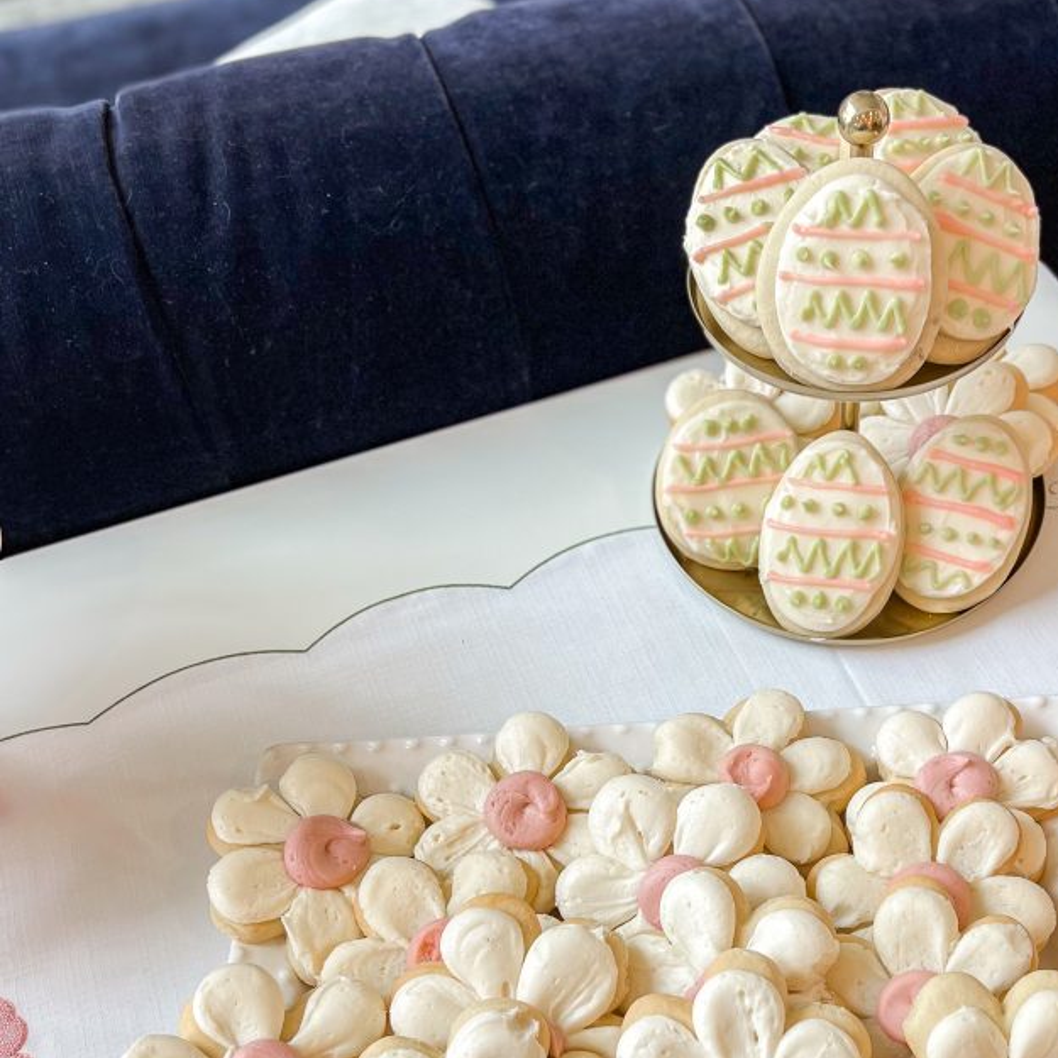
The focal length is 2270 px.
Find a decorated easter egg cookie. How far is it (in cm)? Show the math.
Position in the image: (852, 278)
Opposite edges: (843, 388), (860, 159)
Size in the image = sqrt((860 - 843)^2 + (388 - 159)^2) = 230 px
True size ≈ 8.2 cm
Distance from the camera = focal length * true size / size in the image = 2270 * 8.2 / 230 = 80.9 cm
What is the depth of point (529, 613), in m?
0.96
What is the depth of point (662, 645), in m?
0.94
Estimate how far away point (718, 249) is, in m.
0.85
